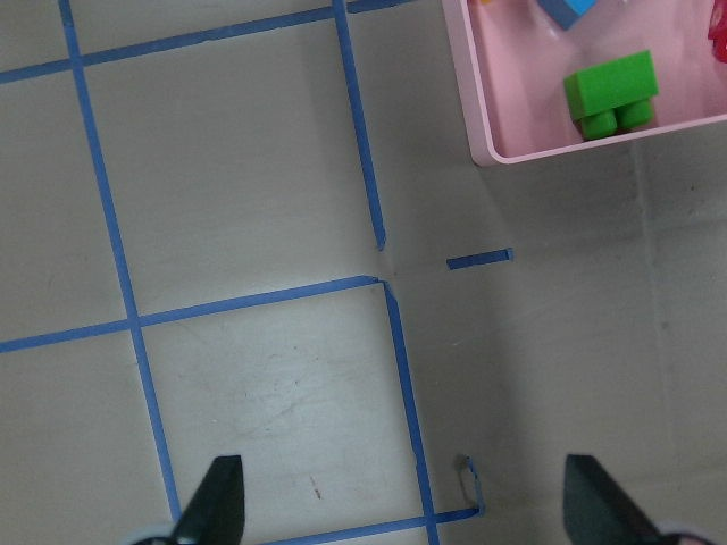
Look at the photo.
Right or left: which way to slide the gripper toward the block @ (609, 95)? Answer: Right.
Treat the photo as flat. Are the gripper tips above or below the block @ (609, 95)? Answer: Below.
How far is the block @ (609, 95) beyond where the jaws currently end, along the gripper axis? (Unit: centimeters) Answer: 30 cm.
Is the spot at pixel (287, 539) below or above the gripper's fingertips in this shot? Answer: Below.
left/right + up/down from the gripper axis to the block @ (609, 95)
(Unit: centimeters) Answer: Right 19 cm, up 17 cm.
